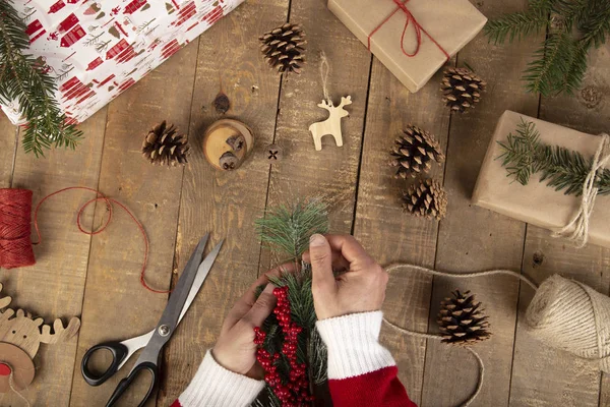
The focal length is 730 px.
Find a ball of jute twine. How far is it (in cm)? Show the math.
Pixel: (571, 320)
Edge pixels: (538, 289), (609, 353)
Size in pixels = √((609 − 538)² + (353 − 289)²) = 96 px
Actual size ≈ 11.5 cm
Distance = focal length × actual size ÷ size in pixels = 730 × 11.5 ÷ 96 = 87.4 cm
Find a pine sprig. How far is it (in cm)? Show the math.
Pixel: (299, 281)
Edge pixels: (279, 405), (295, 201)
Size in pixels = √((295 − 279)² + (405 − 201)²) = 205 px
Actual size ≈ 23.3 cm
Distance = focal length × actual size ÷ size in pixels = 730 × 23.3 ÷ 205 = 83.0 cm
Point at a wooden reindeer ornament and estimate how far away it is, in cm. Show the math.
Pixel: (331, 110)
Edge pixels: (321, 149), (325, 55)
Size in pixels = √((325 − 321)² + (149 − 55)²) = 94 px
Actual size ≈ 11.9 cm
Distance = focal length × actual size ÷ size in pixels = 730 × 11.9 ÷ 94 = 92.4 cm
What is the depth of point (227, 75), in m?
0.948
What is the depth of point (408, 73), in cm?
91.1
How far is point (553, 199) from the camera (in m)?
0.885
